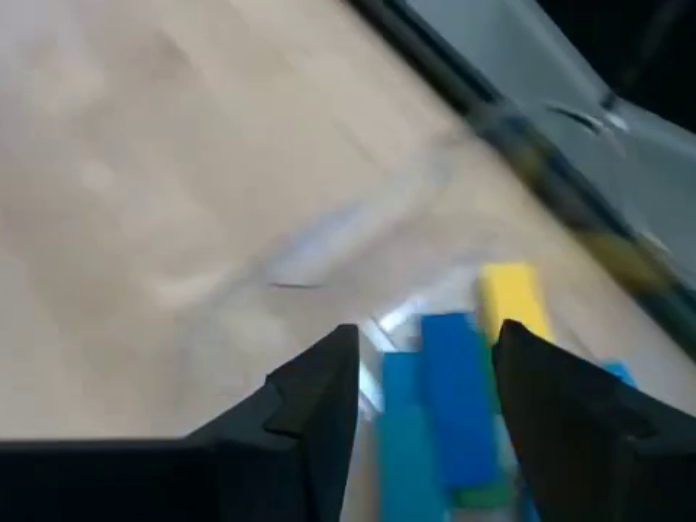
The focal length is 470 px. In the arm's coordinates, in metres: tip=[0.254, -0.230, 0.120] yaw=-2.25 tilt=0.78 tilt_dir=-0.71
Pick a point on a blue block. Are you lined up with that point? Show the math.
Blue block: at (456, 396)
Where the gripper would land if lowered straight down: (405, 402)
Offset right in the image ≈ 0.020 m
Offset up in the image ≈ 0.002 m
Image right, in the arm's axes = (cos(yaw), sin(yaw)) = (cos(-2.25), sin(-2.25)) = (-0.628, -0.778)
Image up, in the arm's axes = (-sin(yaw), cos(yaw)) = (0.778, -0.628)
Move = offset right × image right + offset up × image up = 0.020 × (-0.628, -0.778) + 0.002 × (0.778, -0.628) = (-0.011, -0.017) m
Goal = tip + move = (0.254, -0.230) + (-0.011, -0.017) = (0.243, -0.247) m
Length of the move = √((-0.011)² + (-0.017)²) = 0.02025 m
Lined up (within 0.02 m)? 0.02025 ≥ 0.02, so no
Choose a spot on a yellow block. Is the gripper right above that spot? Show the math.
Yellow block: at (509, 284)
Where the gripper would land if lowered straight down: (405, 402)
Offset right in the image ≈ 0.051 m
Offset up in the image ≈ 0.056 m
Image right, in the arm's axes = (cos(yaw), sin(yaw)) = (cos(-2.25), sin(-2.25)) = (-0.628, -0.778)
Image up, in the arm's axes = (-sin(yaw), cos(yaw)) = (0.778, -0.628)
Move = offset right × image right + offset up × image up = 0.051 × (-0.628, -0.778) + 0.056 × (0.778, -0.628) = (0.012, -0.075) m
Goal = tip + move = (0.254, -0.230) + (0.012, -0.075) = (0.266, -0.305) m
Length of the move = √(0.012² + (-0.075)²) = 0.076 m
Lined up (within 0.02 m)? 0.076 ≥ 0.02, so no
